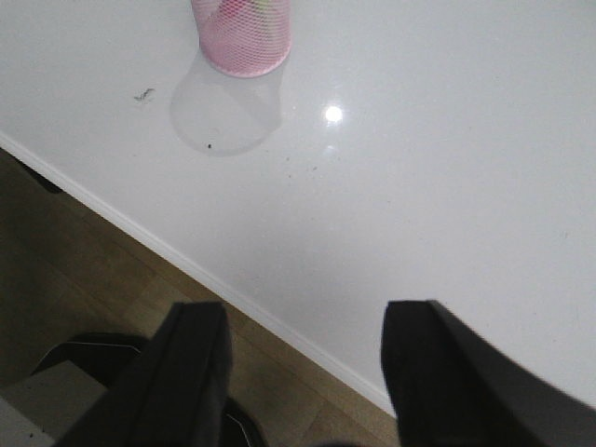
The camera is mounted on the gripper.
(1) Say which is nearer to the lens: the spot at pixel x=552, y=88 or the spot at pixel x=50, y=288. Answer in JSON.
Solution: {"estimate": "spot at pixel x=552, y=88"}
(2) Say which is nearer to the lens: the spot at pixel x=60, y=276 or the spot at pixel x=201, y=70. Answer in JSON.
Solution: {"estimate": "spot at pixel x=201, y=70"}
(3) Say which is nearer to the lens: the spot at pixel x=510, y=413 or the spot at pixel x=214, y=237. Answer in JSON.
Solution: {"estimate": "spot at pixel x=510, y=413"}
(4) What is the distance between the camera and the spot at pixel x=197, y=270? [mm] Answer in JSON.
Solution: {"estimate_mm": 341}
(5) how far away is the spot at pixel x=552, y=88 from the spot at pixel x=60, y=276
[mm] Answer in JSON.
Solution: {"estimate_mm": 1134}
